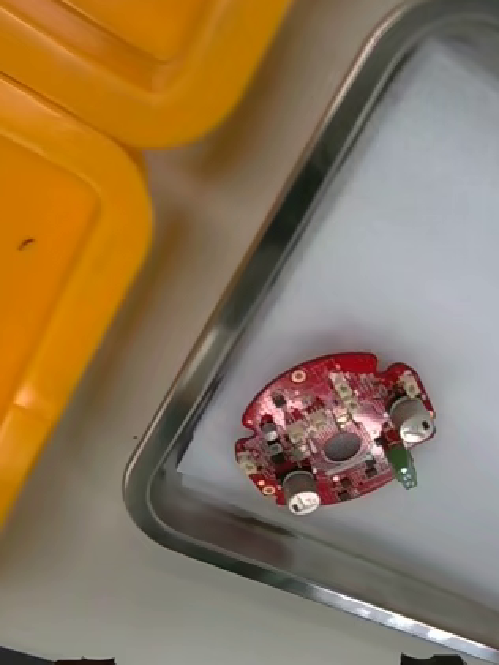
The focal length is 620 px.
Q1. How far off is the spot at pixel [68, 244] from whoever took this picture? Report lengths in cm. Number only.
A1. 25.4

Q2. How far away does the board seen at [330, 432] sit from the point where this was shot? Report lengths in cm. Number only.
A2. 28.3

Q3. Looking at this photo, what's the depth of the spot at pixel [460, 35]? Report lengths in cm. Number only.
A3. 21.7

Q4. Report the depth value at the spot at pixel [362, 510]. Report lengths in cm. Number only.
A4. 31.7

Q5. Between the spot at pixel [101, 130] and the spot at pixel [337, 490], what's closest to the camera?
A5. spot at pixel [101, 130]

Q6. farther from camera: the spot at pixel [26, 182] or the spot at pixel [463, 450]?
A6. spot at pixel [463, 450]

Q7. Between the board seen at [330, 432] and the spot at pixel [362, 510], what's the distance? Report lengths in cm. Number only.
A7. 6.2

